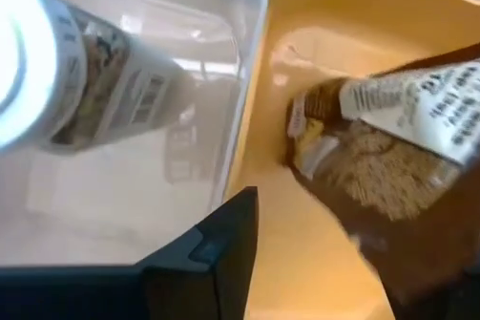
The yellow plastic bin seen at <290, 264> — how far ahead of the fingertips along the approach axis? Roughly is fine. 6 cm
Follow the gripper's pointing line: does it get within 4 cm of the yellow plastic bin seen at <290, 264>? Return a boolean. False
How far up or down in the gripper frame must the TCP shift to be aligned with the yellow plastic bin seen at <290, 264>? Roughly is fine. Down by 8 cm
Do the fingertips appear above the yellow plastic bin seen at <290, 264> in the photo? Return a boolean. True
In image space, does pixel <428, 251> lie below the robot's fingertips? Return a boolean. True
